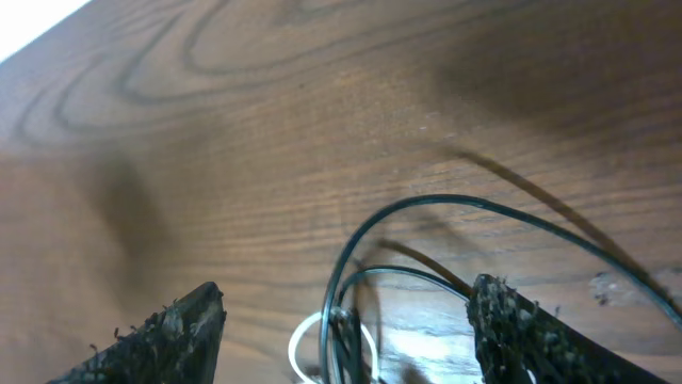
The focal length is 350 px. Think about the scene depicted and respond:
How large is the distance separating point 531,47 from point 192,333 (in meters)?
0.199

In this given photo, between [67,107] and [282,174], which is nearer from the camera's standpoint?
[282,174]

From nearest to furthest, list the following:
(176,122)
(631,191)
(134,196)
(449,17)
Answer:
(631,191)
(449,17)
(176,122)
(134,196)

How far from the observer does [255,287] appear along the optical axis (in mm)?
259

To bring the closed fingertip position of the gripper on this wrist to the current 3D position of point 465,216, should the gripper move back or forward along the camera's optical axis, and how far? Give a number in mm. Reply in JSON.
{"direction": "forward", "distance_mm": 99}

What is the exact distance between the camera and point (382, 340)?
21.6 centimetres

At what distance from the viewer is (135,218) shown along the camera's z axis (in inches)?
12.64

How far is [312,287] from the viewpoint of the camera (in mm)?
238

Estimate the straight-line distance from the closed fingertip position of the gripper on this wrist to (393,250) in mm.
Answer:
122

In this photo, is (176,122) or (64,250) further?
(64,250)

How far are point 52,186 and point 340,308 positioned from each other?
0.367m

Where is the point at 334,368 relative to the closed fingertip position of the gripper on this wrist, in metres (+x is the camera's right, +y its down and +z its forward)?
(-0.002, 0.084, 0.135)

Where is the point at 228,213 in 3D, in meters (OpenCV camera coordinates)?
(-0.085, 0.018, 0.271)

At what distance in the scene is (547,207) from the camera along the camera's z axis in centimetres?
17.6

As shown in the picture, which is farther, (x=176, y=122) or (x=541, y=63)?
(x=176, y=122)

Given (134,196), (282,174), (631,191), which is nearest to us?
(631,191)

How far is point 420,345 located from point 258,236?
0.134 metres

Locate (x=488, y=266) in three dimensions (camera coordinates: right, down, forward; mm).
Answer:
(82, 41, 189)

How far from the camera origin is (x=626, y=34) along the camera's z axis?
16.2 cm

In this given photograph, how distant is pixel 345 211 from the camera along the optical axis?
0.742 feet

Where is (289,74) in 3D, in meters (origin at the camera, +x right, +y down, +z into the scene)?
(-0.034, -0.082, 0.245)

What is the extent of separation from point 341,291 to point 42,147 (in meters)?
0.398

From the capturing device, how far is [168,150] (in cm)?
30.1

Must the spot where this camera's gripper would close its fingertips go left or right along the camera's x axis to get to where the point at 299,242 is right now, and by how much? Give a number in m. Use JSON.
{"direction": "left", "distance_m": 0.026}

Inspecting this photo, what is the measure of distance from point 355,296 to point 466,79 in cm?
14.7

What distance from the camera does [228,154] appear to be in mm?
270

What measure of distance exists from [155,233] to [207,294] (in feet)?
0.839
